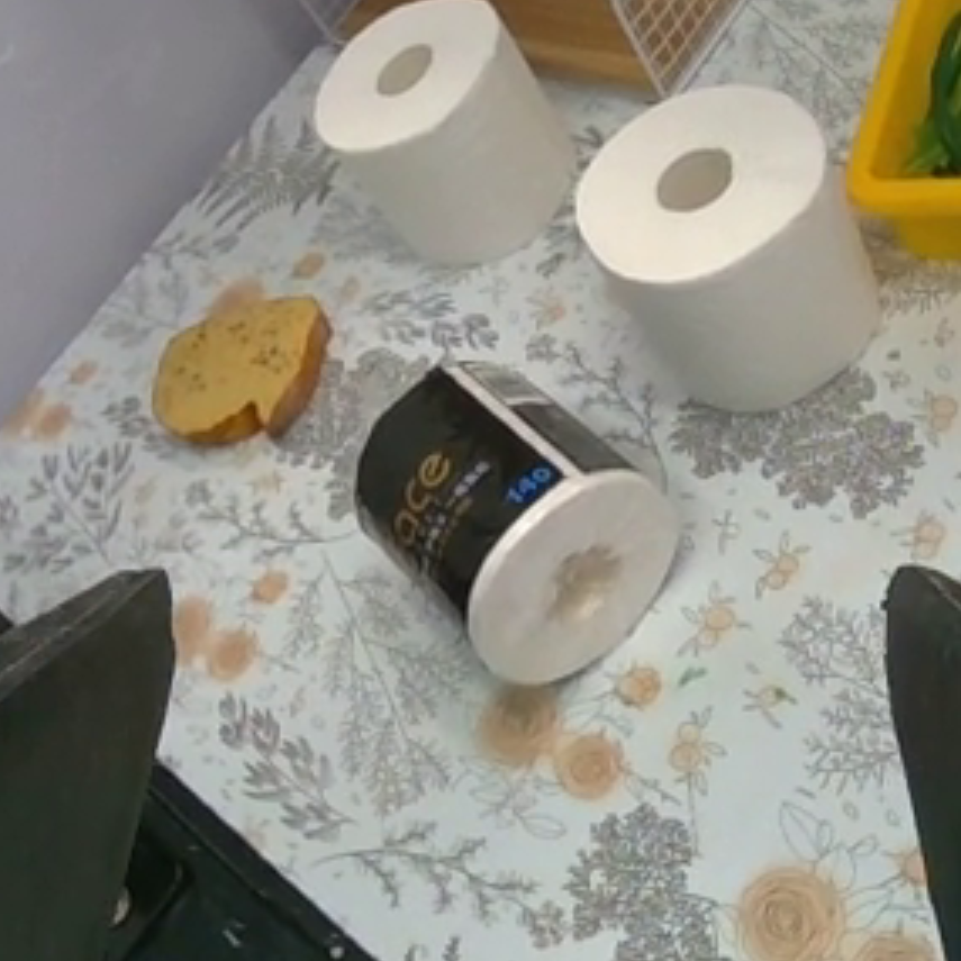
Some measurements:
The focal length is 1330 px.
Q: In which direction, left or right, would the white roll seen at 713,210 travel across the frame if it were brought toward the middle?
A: left
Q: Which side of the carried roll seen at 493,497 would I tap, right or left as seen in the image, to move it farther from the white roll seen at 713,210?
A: right
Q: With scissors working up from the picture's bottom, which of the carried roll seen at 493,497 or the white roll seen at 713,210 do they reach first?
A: the carried roll
